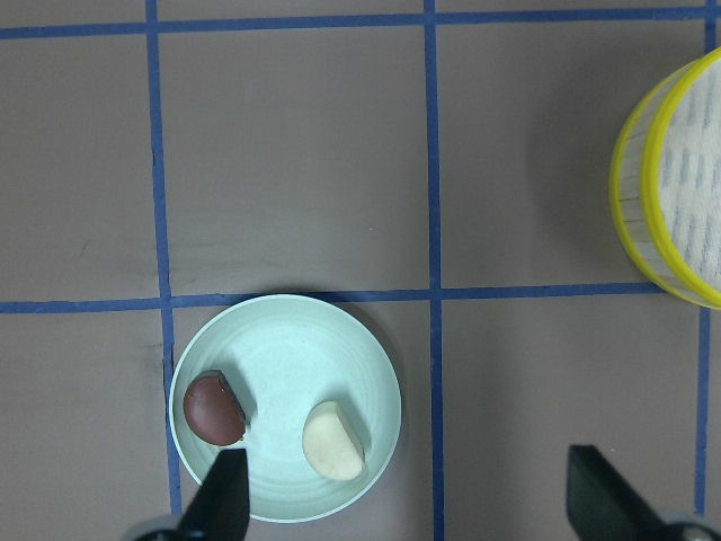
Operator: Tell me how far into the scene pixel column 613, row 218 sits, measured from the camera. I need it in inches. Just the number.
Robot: 18.1
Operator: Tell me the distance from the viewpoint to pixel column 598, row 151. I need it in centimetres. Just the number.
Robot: 45.8
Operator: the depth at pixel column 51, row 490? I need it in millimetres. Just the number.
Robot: 480
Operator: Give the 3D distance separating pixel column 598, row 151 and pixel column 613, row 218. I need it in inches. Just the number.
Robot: 2.4
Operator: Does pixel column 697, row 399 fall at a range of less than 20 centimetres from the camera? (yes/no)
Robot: No
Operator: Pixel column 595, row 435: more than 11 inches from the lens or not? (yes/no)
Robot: Yes
